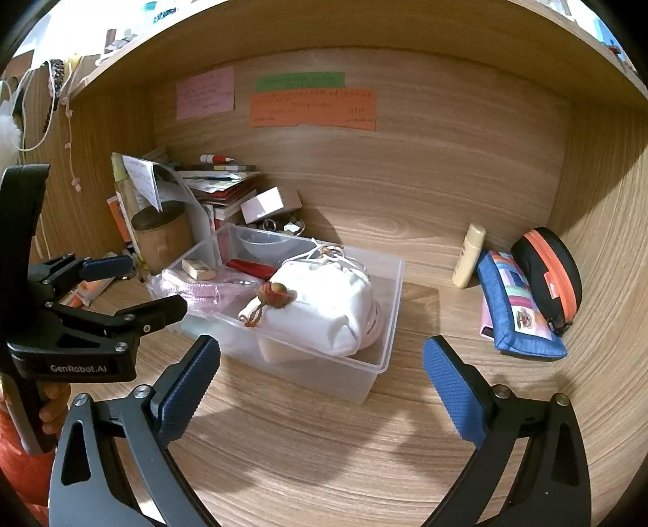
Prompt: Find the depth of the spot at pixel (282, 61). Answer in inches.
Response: 11.2 inches

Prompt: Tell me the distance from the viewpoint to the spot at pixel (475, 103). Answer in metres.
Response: 0.243 metres

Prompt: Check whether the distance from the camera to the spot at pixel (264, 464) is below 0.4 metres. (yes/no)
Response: yes

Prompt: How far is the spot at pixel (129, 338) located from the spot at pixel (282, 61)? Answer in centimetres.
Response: 40.4 centimetres

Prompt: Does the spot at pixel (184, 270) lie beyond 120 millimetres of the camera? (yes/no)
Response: yes

